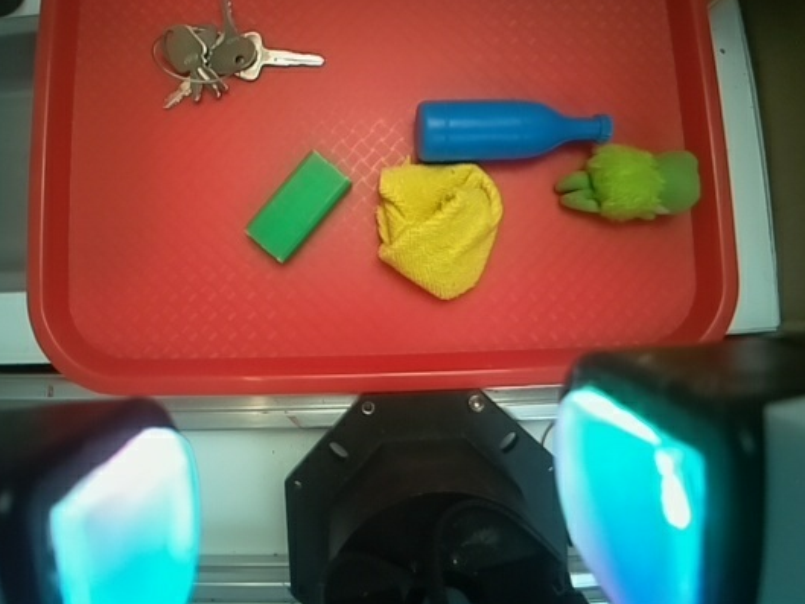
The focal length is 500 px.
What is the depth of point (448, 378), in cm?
27.5
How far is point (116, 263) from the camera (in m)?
0.294
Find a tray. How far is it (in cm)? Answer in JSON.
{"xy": [133, 320], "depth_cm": 29.1}
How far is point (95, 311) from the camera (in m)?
0.291
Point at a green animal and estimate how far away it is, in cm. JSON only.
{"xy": [632, 180], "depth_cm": 26.9}
